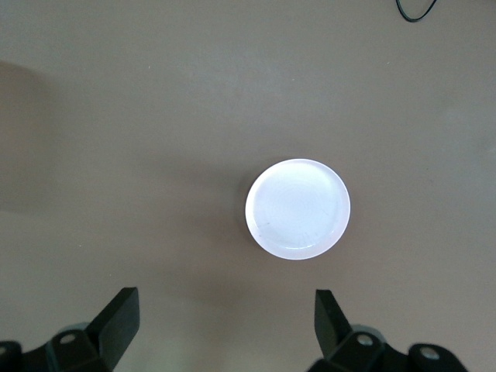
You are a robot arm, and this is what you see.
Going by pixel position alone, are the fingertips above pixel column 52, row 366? Yes.
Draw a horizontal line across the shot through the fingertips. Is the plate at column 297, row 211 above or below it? In the shot, the plate at column 297, row 211 is above the fingertips.
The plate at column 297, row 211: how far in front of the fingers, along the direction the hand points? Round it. It's 38 cm.
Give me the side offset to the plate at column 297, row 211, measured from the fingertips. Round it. Something like 10 cm right.
